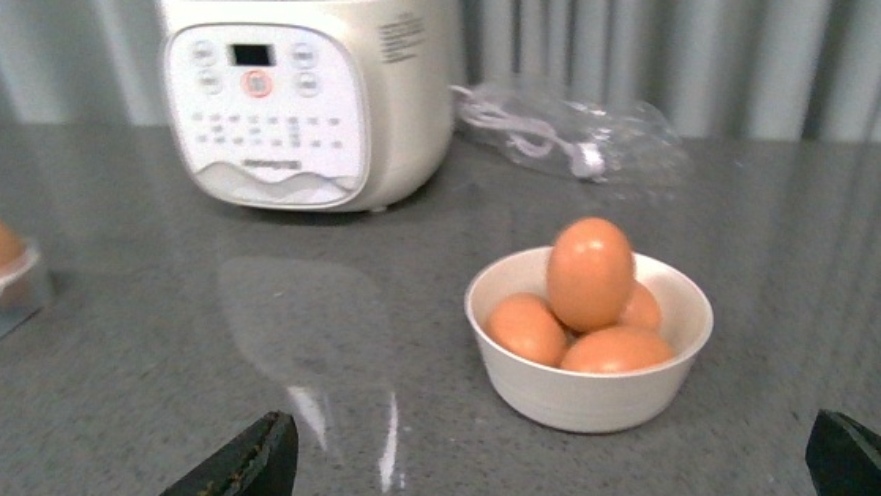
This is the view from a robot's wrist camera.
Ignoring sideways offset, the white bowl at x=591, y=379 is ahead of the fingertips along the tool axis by 13.4 cm.
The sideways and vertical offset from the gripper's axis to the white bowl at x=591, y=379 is 3.4 cm right and 9.6 cm down.
